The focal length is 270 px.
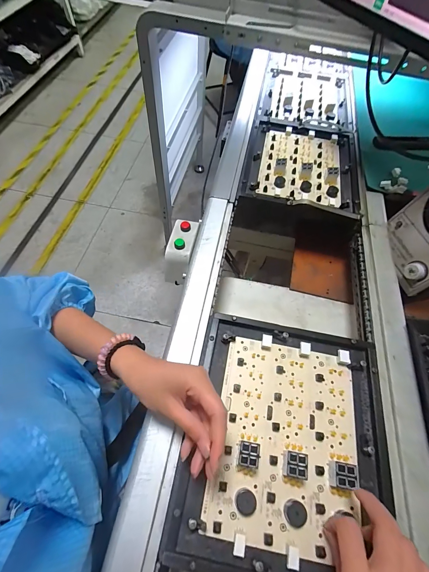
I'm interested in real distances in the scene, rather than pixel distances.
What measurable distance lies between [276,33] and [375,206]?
17.45 inches

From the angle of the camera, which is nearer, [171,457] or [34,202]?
[171,457]

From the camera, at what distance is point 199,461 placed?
0.875 feet

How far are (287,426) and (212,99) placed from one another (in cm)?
219.5

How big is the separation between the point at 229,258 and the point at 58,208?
1217mm

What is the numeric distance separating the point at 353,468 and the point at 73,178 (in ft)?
5.89

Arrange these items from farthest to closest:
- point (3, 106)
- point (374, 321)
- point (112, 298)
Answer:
1. point (3, 106)
2. point (112, 298)
3. point (374, 321)

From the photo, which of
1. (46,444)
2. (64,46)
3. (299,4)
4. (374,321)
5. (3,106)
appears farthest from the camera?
(64,46)

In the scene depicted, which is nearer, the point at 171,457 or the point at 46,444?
the point at 46,444

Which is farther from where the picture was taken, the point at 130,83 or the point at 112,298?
the point at 130,83

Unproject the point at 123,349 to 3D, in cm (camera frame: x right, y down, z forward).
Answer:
(-10.8, 7.5, 32.0)

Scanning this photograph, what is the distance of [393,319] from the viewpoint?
1.317 ft

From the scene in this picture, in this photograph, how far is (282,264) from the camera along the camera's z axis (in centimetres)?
70.1

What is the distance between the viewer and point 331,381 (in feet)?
1.19

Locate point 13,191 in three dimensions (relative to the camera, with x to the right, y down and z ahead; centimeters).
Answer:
(-109.4, -51.6, 147.1)

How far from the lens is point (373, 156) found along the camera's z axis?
23.81 inches

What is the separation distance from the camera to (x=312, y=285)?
55.5cm

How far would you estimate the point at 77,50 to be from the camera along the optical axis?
82.98 inches

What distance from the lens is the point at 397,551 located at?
0.709 feet

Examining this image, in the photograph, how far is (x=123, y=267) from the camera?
1.30 m

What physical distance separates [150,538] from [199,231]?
0.40 meters

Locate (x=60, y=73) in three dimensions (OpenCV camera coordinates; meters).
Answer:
(-1.192, -1.646, 2.096)

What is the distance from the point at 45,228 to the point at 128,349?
134.9cm
